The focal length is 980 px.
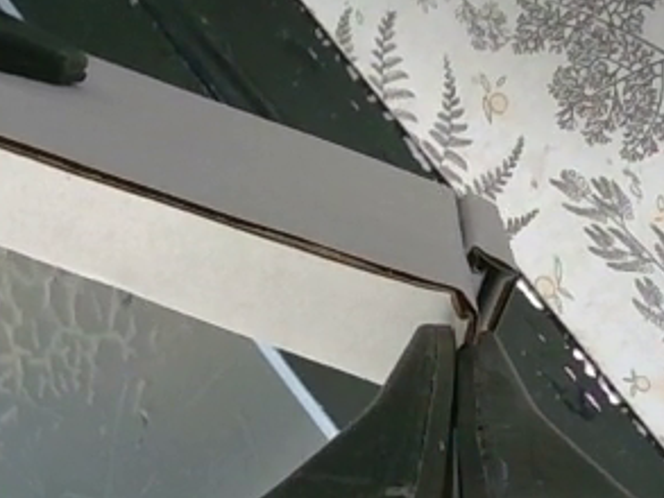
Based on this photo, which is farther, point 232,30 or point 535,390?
point 232,30

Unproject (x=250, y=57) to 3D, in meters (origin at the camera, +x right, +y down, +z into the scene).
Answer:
(-0.033, -0.082, 0.426)

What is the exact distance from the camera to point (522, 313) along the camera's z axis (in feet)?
1.262

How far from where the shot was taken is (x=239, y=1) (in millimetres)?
422

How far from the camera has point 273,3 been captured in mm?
412

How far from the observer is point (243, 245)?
0.504 ft

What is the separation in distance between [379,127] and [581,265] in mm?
99

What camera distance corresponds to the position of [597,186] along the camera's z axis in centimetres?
35.4

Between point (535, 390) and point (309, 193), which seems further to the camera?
point (535, 390)

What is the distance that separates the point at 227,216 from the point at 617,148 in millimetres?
229

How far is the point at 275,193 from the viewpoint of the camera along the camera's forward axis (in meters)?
0.165

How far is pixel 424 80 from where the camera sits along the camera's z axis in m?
0.383

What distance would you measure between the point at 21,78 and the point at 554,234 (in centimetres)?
24.0

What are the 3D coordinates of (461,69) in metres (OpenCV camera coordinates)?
(0.050, -0.069, 0.373)

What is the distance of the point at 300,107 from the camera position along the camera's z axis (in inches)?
16.48

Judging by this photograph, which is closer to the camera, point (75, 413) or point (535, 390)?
point (535, 390)

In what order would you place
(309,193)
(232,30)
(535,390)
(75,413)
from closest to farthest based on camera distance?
(309,193) → (535,390) → (232,30) → (75,413)

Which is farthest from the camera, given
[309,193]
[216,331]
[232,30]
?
[216,331]

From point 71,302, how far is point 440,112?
241 mm

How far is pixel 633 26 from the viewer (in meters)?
0.332

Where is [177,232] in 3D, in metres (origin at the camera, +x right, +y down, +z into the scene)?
(-0.023, -0.003, 0.155)

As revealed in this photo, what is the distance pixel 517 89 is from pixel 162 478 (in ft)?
0.941
